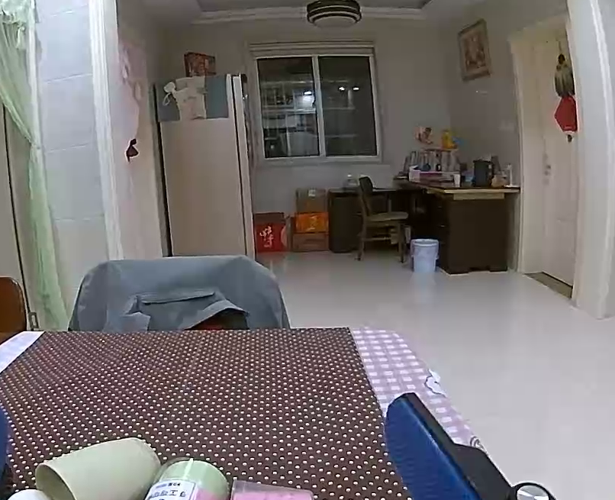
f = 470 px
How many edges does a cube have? 12 edges
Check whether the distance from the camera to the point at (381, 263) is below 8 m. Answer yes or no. Yes
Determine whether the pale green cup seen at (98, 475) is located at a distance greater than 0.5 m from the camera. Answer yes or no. No
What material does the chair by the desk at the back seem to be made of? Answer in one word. Wood
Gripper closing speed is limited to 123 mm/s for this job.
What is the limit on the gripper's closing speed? 123 mm/s
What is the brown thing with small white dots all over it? A tablecloth
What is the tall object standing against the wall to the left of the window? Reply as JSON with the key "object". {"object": "refrigerator"}
